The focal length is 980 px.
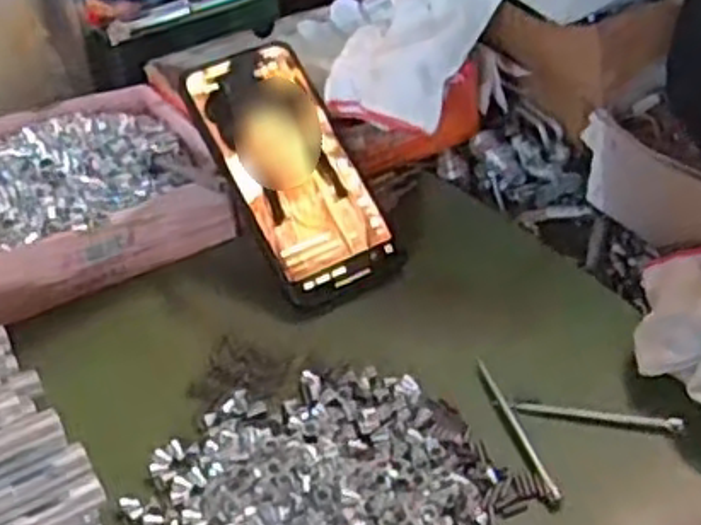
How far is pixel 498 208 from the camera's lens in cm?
62.2

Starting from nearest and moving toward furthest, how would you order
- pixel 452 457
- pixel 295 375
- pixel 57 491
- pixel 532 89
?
1. pixel 57 491
2. pixel 452 457
3. pixel 295 375
4. pixel 532 89

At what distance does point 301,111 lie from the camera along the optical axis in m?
0.580

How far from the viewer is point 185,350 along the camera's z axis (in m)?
0.527

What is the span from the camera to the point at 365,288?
1.828 feet

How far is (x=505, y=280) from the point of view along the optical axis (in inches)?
21.96

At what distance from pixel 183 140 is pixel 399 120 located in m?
0.143

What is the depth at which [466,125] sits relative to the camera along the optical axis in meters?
0.659

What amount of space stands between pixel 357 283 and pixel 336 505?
0.512 feet

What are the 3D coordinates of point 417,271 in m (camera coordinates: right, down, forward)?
(0.038, 0.005, 0.565)

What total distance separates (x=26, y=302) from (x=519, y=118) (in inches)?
13.41

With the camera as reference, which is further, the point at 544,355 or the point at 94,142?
the point at 94,142

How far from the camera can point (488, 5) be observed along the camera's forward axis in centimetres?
59.0

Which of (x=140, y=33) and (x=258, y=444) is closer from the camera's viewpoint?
(x=258, y=444)

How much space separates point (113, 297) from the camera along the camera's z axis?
55.8 centimetres

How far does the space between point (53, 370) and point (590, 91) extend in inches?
14.02

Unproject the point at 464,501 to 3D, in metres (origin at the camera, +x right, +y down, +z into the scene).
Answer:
(0.051, 0.107, 0.441)

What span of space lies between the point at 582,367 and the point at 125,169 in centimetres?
28.8

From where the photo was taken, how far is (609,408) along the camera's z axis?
0.484 metres

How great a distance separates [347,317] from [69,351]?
150mm

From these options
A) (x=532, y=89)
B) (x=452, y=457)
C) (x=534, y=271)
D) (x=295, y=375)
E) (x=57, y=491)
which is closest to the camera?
(x=57, y=491)

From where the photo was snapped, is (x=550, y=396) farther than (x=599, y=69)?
No

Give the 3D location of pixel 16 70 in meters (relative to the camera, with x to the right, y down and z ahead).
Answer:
(-0.229, -0.131, 0.663)
